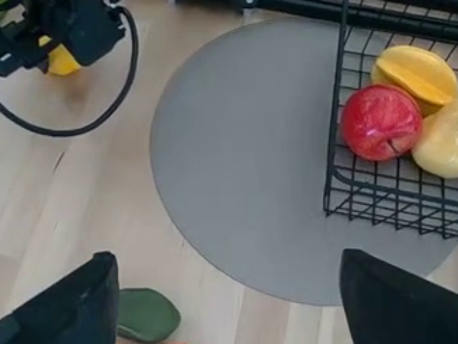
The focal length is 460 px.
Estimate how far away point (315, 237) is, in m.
0.489
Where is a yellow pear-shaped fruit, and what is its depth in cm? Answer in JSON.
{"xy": [450, 152], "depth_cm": 48.1}
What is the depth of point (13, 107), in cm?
55.6
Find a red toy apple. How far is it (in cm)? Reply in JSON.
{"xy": [381, 122], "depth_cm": 47.5}
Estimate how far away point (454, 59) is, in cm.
59.1
